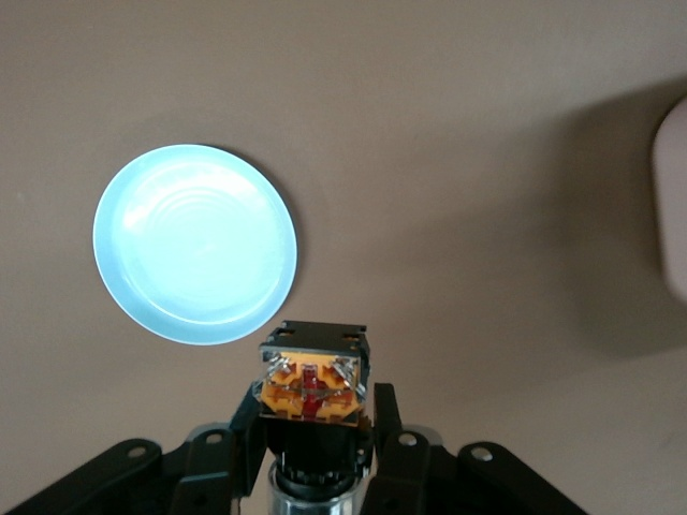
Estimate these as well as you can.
Q: Figure out whether the orange switch at (313, 386) or the blue plate at (195, 245) is nearer the camera. Use a full sentence.
A: Out of the blue plate at (195, 245) and the orange switch at (313, 386), closest to the camera is the orange switch.
Q: Let's figure out how wide the blue plate at (195, 245) is. I need it in m. Use a full sentence.
A: From the image, the width of the blue plate at (195, 245) is estimated at 0.185 m.
